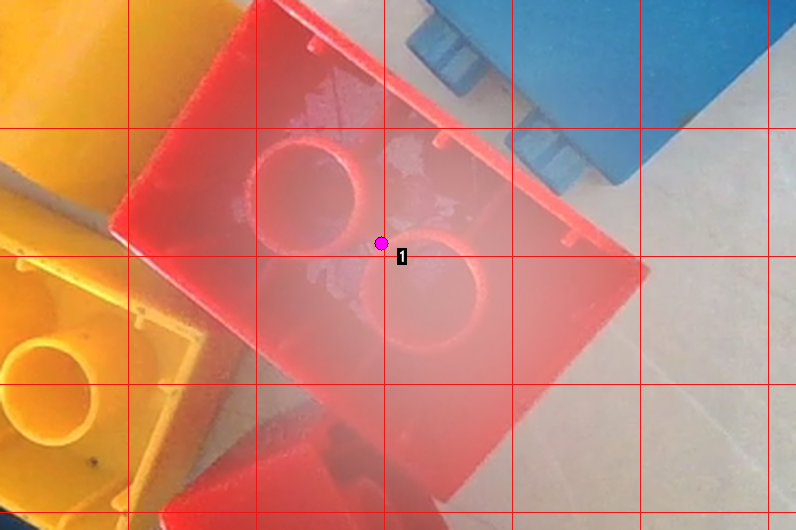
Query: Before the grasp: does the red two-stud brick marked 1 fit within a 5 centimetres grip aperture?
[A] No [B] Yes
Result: B
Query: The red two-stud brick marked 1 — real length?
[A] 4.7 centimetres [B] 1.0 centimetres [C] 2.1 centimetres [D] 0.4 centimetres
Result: A
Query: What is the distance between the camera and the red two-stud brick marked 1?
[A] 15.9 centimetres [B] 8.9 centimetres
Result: B
